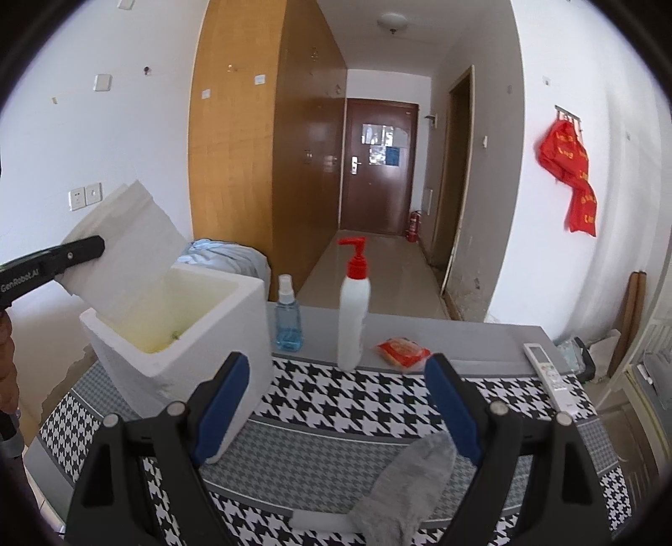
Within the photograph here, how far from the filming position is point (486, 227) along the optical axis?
1376 millimetres

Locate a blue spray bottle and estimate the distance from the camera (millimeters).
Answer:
(288, 324), 399 millimeters

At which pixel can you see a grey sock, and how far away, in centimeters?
(412, 483), 20.9 centimeters

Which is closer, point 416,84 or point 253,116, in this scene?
point 253,116

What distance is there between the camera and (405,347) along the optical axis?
0.40 metres

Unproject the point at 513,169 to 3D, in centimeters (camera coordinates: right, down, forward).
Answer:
(91.7, -60.6, 99.7)

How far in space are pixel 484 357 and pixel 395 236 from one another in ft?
11.55

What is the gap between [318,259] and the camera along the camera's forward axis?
2.72 meters

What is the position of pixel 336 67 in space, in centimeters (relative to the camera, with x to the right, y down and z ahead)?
(-0.2, -243.3, 210.3)

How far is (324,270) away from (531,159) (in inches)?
80.16

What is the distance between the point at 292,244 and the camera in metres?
1.80

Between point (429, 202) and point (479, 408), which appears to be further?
point (429, 202)

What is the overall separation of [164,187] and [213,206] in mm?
343

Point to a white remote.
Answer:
[550, 374]

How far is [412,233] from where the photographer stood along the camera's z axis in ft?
11.58

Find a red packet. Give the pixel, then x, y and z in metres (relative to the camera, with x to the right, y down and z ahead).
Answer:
(403,349), at (0.108, 0.102, 0.396)

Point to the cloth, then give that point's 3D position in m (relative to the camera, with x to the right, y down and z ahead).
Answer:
(126, 240), at (-0.190, -0.042, 0.173)

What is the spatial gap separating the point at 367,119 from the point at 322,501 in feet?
12.81

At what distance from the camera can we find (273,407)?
311 mm

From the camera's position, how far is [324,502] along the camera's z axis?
0.20 metres

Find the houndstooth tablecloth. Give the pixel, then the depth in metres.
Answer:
(336, 403), 0.325 metres

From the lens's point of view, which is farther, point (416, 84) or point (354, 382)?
point (416, 84)

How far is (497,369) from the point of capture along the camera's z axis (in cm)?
37.4
